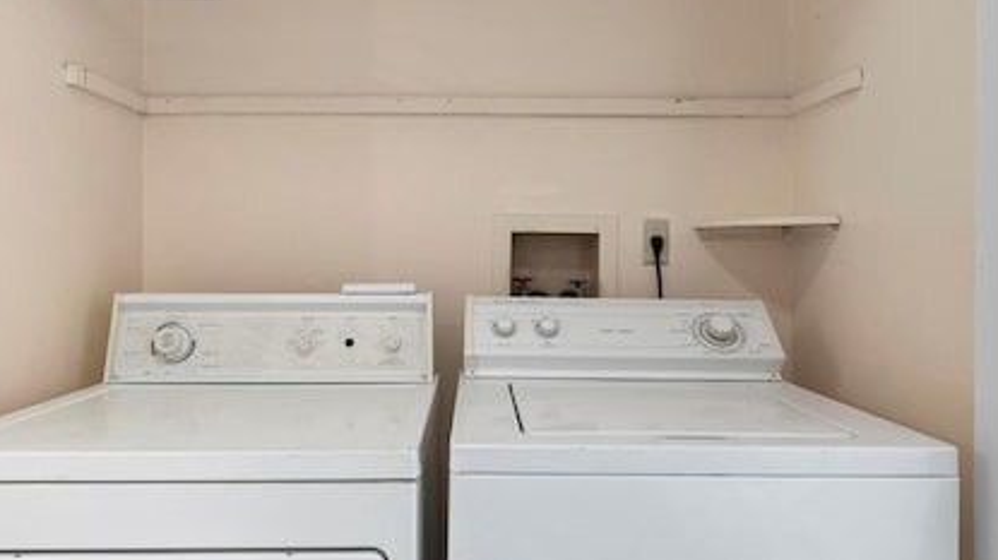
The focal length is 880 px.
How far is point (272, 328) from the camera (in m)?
1.890
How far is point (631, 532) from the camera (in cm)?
121.9
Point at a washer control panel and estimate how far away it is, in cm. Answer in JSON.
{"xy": [270, 337], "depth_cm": 188.3}
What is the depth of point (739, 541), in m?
1.218
